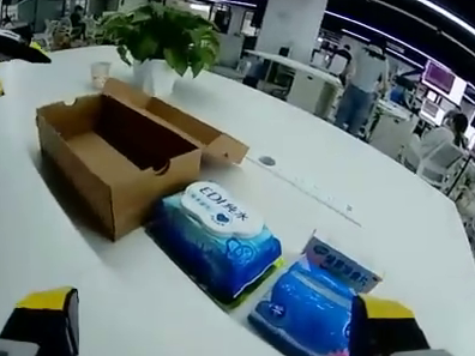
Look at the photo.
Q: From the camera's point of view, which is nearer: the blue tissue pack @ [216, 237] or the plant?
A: the blue tissue pack
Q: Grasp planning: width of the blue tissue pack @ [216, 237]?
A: 14.4 cm
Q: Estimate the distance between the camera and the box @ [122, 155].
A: 46.0 cm
